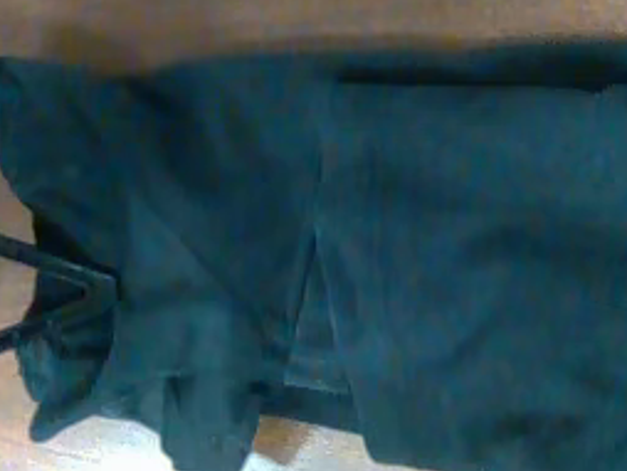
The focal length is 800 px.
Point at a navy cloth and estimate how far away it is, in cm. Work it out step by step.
Position in the image: (492, 257)
Endpoints: (393, 461), (422, 55)
Size in pixels = √((422 - 393)² + (461 - 55)²) = 407 px
True size ≈ 14.7 cm
Distance from the camera = focal length · true size / size in pixels = 800 · 14.7 / 407 = 28.9 cm
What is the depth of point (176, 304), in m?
0.327
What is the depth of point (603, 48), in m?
0.256
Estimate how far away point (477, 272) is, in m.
0.266
